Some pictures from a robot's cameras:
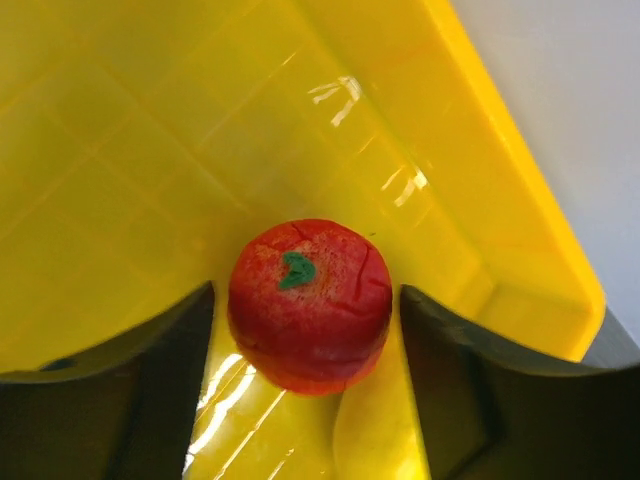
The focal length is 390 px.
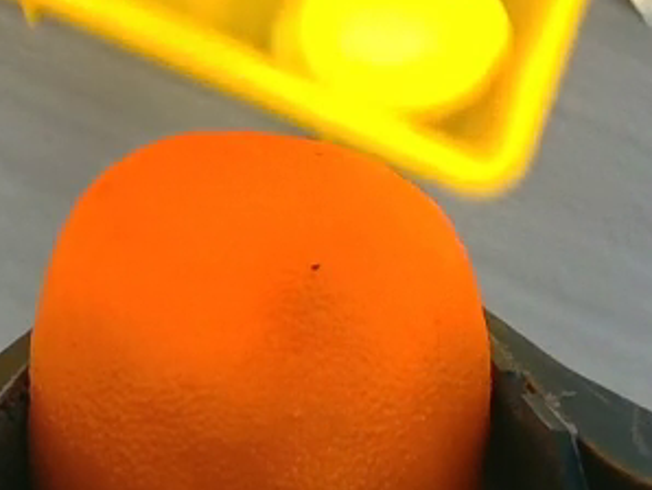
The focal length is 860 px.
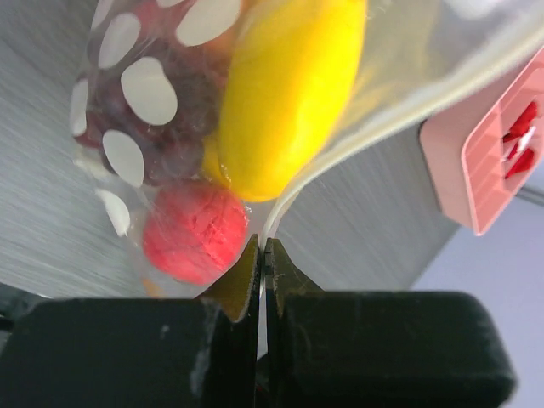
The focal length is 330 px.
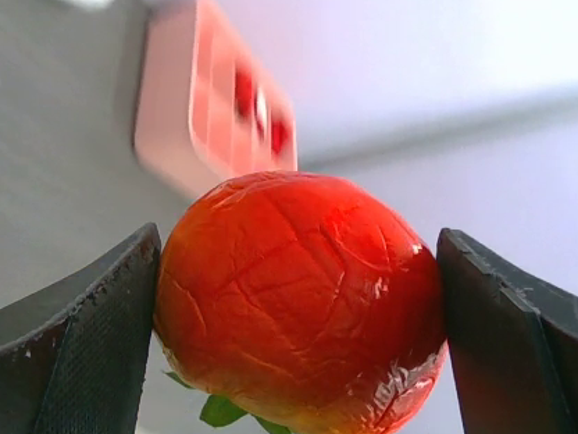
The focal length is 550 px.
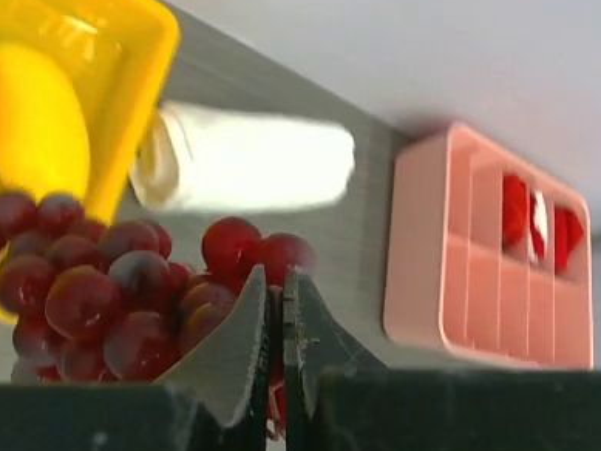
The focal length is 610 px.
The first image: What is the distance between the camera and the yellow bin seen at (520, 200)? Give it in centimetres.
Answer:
18.1cm.
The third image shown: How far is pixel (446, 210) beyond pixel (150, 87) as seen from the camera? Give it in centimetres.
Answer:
51.4cm.
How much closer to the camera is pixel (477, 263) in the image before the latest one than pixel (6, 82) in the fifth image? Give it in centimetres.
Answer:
25.3cm.
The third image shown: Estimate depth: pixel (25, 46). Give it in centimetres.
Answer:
22.6cm.
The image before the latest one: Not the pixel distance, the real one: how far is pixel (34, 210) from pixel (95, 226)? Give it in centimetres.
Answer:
7.6cm.
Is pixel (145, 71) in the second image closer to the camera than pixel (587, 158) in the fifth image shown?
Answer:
Yep.
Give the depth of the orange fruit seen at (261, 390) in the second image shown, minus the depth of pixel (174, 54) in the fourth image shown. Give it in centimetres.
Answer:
-58.3cm.
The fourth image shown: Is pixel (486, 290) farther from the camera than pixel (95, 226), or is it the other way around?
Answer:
Pixel (95, 226).
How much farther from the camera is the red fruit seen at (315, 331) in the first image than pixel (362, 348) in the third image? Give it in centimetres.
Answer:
9.5cm.
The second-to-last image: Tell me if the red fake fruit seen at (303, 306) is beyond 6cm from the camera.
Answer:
Yep.
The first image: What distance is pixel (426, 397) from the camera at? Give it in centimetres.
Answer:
11.8cm.
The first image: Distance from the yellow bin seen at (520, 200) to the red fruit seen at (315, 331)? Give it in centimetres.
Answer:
11.9cm.
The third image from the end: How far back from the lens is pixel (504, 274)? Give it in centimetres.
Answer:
75.4cm.
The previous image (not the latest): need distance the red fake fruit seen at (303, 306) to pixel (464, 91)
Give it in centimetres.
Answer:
82.0cm.
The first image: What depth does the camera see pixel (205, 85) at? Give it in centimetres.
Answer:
15.9cm.
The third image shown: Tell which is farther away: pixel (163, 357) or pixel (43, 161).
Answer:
Pixel (43, 161).
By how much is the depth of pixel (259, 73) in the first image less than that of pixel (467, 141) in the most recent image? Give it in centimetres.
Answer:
48.5cm.
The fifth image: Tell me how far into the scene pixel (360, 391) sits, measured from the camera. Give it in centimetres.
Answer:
3.4cm.
